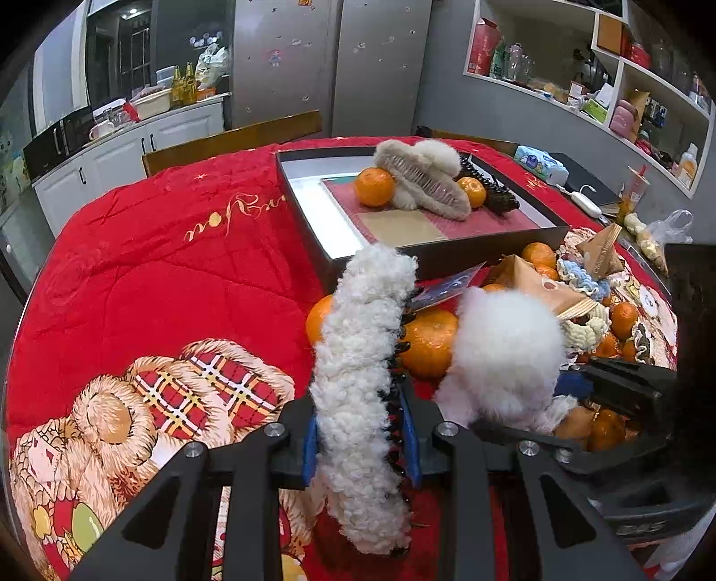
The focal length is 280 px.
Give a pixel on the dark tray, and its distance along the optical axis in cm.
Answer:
[308,234], 18.7 cm

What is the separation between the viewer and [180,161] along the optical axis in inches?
18.46

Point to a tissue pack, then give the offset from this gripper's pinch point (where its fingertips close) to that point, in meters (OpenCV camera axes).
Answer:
(542, 162), offset (0.471, -0.404, 0.386)

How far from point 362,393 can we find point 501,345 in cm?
5.9

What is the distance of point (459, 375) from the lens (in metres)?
0.111

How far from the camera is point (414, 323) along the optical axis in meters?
0.154

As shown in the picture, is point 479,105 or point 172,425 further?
point 479,105

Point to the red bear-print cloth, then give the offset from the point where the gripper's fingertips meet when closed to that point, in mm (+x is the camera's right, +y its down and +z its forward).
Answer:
(156, 277), offset (-174, -60, 58)

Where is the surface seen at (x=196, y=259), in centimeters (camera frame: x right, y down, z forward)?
(-14.2, -4.1, 20.6)

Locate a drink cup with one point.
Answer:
(632, 191)

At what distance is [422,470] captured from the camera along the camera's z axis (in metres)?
0.066

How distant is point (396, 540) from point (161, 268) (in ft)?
0.840

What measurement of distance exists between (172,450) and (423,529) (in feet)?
0.457

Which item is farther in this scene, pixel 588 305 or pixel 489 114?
pixel 489 114

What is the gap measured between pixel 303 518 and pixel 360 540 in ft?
0.136

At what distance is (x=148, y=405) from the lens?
123mm

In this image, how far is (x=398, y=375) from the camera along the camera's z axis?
0.104 metres

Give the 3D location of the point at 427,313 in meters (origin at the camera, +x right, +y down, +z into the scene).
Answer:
(0.040, 0.004, 0.158)

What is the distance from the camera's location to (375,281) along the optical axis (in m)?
0.100

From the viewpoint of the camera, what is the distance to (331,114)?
1.026 metres

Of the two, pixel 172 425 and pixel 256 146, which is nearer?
pixel 172 425
